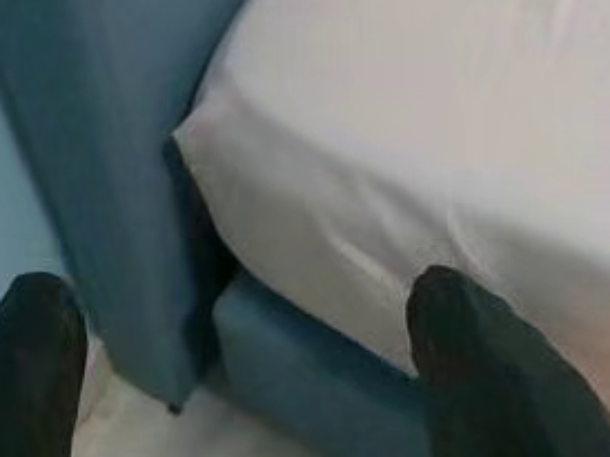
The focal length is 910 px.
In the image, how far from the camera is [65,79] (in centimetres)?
47.9

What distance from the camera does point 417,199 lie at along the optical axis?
1.549 feet

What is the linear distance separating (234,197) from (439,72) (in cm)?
13.5

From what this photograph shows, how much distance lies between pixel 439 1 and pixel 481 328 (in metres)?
0.47

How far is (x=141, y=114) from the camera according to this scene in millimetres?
513

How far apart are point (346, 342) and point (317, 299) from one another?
6.6 cm

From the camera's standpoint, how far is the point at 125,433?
82.8 cm

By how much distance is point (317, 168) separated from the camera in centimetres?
49.2

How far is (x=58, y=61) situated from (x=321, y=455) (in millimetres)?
480

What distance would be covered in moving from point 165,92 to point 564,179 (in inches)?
8.81

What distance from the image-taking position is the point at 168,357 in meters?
0.74

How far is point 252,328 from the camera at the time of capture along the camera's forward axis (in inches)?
25.70

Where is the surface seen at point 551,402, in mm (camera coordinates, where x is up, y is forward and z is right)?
(-14, 80, 20)

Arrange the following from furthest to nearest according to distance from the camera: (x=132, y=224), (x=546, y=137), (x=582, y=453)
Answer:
(x=132, y=224) → (x=546, y=137) → (x=582, y=453)

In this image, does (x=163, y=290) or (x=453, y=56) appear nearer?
(x=453, y=56)

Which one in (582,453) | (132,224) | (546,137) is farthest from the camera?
(132,224)

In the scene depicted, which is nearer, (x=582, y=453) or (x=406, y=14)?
(x=582, y=453)

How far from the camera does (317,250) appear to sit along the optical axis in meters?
0.53

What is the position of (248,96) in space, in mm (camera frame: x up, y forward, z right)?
(74, 507, -32)

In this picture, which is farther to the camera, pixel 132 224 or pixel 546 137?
pixel 132 224

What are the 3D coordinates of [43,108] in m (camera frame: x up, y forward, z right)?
(0.070, 0.511, -0.151)

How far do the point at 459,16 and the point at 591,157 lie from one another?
11.5cm

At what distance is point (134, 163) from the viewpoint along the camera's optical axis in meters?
0.53
